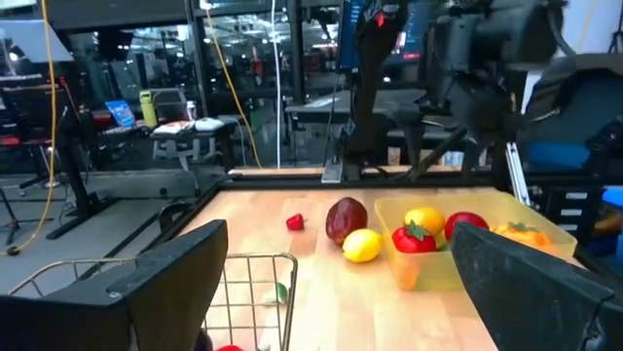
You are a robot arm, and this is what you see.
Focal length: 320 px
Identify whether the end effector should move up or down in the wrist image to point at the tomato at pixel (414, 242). down
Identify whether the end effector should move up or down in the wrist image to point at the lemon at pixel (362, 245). down
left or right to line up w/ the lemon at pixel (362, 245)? right
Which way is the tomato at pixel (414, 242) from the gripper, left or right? right
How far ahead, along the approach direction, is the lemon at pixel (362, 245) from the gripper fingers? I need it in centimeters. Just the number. 34.6
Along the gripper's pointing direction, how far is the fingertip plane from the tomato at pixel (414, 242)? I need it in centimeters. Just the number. 30.9
